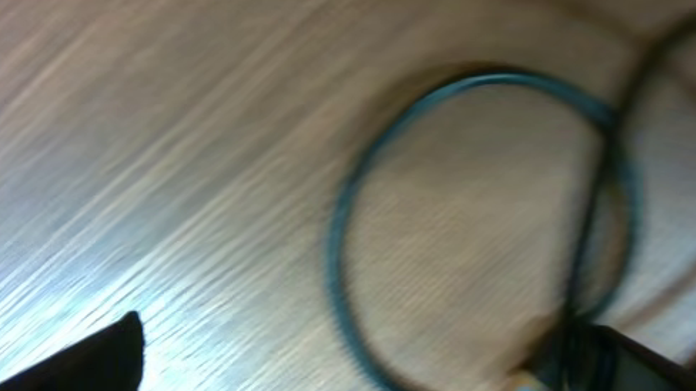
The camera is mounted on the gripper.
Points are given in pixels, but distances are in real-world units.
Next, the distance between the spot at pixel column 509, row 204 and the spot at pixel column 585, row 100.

I get 44 mm.

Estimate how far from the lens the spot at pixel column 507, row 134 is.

Estimated at 159 mm.

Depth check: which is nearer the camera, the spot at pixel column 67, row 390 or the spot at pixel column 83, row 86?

Should be the spot at pixel column 67, row 390.

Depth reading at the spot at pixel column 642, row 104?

154 mm or so.

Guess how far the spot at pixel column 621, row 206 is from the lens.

It's 160 mm away.

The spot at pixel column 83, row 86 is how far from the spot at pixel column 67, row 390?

I get 127 mm.

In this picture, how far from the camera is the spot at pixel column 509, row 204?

Its depth is about 163 mm.

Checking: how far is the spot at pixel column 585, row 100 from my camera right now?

About 155 mm.

